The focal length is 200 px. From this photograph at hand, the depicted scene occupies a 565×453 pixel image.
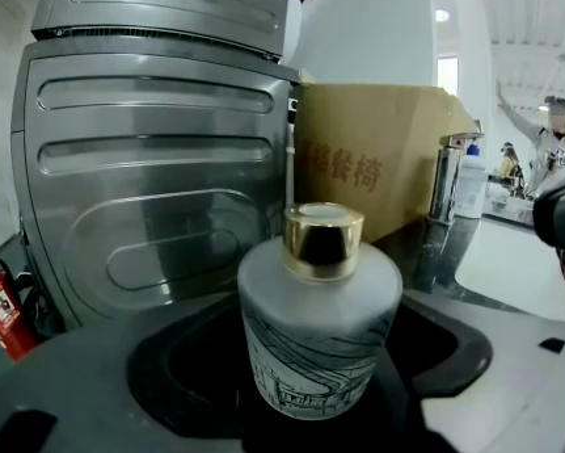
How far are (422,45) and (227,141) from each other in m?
1.069

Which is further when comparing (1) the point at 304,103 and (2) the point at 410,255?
(1) the point at 304,103

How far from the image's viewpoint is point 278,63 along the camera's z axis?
0.334 meters

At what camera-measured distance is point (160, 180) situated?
11.76 inches

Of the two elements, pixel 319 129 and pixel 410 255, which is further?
pixel 319 129

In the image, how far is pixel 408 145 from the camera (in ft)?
1.182

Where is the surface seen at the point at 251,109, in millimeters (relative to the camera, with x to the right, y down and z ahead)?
(-65, -218, 335)

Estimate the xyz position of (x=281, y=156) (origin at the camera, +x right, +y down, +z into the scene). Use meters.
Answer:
(-0.005, -0.151, 0.414)

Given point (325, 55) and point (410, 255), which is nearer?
point (410, 255)

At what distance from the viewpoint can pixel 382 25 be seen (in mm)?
670

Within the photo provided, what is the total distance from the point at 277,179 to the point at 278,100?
168 millimetres

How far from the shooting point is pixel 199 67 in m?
0.258

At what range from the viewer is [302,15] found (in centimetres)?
105.8

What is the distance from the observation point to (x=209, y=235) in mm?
381

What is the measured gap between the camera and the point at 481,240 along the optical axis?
26.0cm

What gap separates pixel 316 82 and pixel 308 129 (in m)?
0.184

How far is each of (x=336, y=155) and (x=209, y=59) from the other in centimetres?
39.4
